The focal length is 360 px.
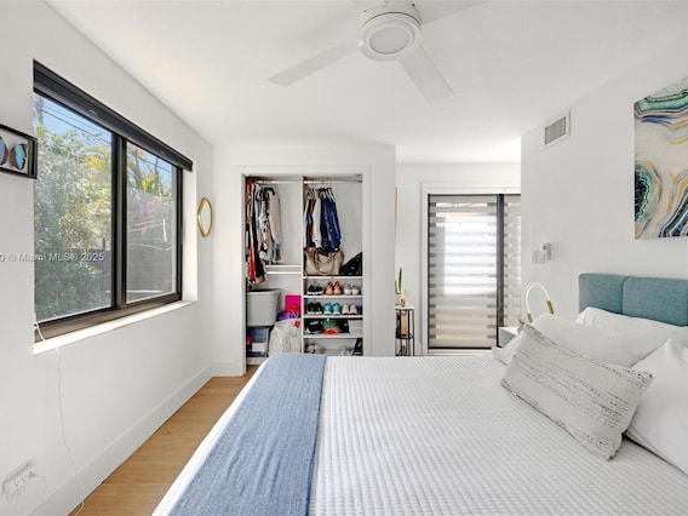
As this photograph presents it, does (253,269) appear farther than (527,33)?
Yes

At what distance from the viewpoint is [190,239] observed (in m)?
3.21

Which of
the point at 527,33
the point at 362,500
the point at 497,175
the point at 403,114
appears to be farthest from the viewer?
the point at 497,175

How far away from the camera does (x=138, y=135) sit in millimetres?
2344

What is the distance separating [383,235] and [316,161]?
3.29ft

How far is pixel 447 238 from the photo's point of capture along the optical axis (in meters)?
4.45

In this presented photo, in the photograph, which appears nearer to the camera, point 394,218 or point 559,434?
point 559,434

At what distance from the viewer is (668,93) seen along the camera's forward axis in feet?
5.89

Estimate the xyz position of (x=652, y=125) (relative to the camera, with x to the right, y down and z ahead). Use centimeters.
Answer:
(158, -68, 187)

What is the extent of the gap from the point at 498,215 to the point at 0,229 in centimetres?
447

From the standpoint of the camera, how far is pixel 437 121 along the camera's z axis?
2945mm

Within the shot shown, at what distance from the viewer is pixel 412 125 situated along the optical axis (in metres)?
3.02

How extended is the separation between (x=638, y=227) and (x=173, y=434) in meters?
3.12

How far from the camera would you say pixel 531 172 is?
3.11m

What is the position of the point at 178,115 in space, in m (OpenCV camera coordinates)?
(-1.32, -1.14, 2.83)

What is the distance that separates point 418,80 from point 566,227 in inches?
66.0

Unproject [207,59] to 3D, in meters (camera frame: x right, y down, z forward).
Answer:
(-0.76, -1.10, 1.97)

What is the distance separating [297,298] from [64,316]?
2446mm

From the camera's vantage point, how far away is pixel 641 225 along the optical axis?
195 cm

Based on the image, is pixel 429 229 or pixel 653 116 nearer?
pixel 653 116

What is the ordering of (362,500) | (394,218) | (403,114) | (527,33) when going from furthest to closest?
(394,218)
(403,114)
(527,33)
(362,500)

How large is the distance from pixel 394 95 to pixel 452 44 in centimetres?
63

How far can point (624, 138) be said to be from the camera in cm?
210
